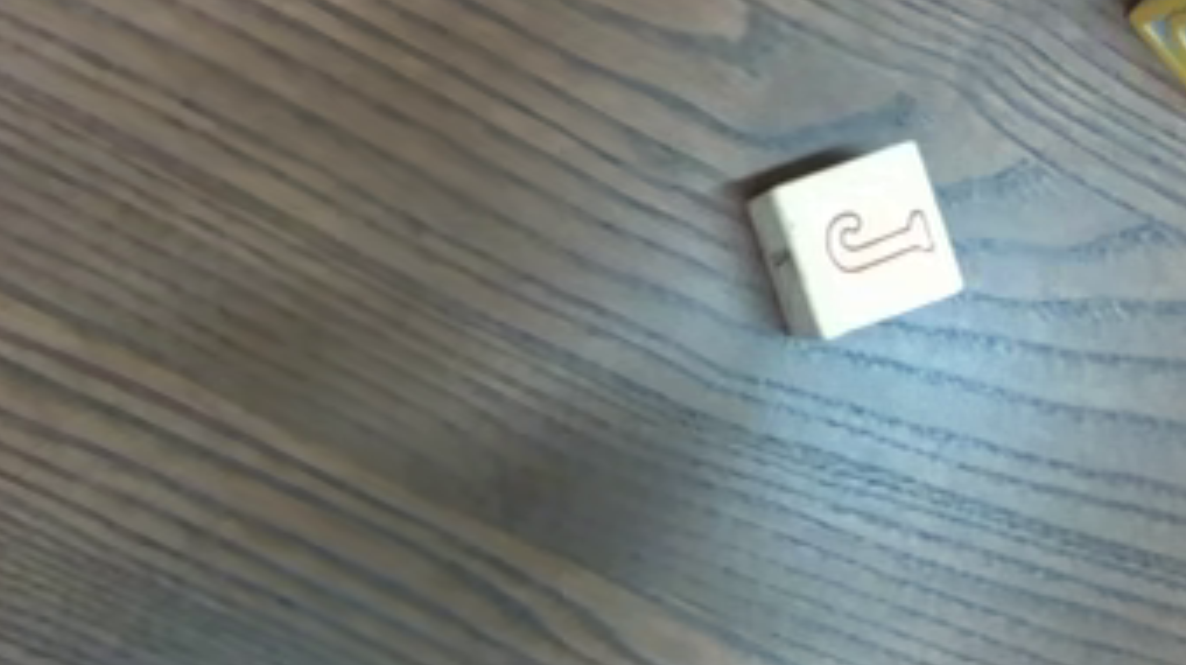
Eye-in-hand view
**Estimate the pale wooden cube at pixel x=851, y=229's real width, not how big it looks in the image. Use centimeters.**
3.3

